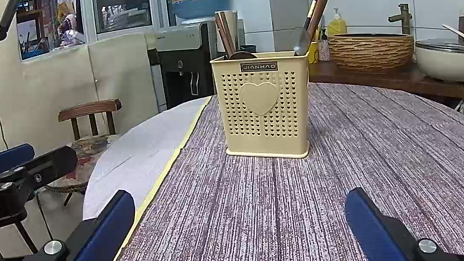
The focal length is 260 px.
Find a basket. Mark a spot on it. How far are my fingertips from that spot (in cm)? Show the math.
Where the fingertips would meet: pixel (241, 188), depth ≈ 12.9 cm
Basket: pixel (260, 93), depth ≈ 37.2 cm
Ahead = object depth - fingertip depth = 37.2 - 12.9 = 24.3 cm
Right of the fingertips ≈ 3.0 cm
Down from the fingertips ≈ -6.8 cm
Total distance = √(ahead² + right² + down²) = √(24.3² + 3.0² + (-6.8)²) = 25.4 cm
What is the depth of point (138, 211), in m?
0.297
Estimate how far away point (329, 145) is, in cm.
41.7
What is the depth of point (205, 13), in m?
1.094
